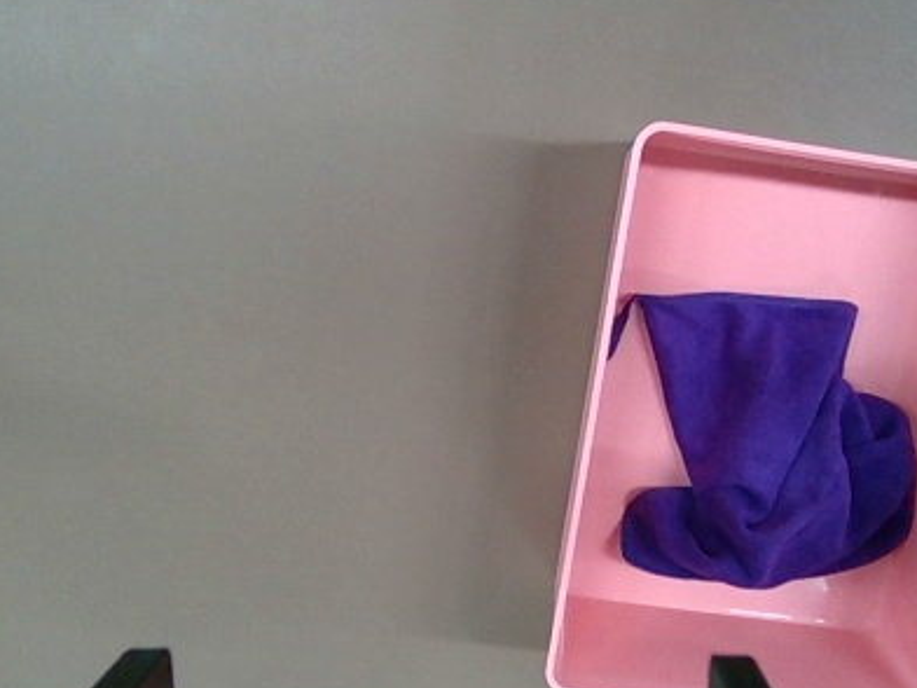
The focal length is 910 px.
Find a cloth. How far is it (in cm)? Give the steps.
Position in the image: (798, 459)
Opposite edges: (759, 296), (770, 585)
Span in pixels = √((770 - 759)² + (585 - 296)²) = 289 px
Real span ≈ 18.1 cm
Depth = focal length × real span / span in pixels = 910 × 18.1 / 289 = 57.0 cm
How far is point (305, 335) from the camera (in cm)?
56.9
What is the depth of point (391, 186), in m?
0.55
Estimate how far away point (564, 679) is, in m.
0.52
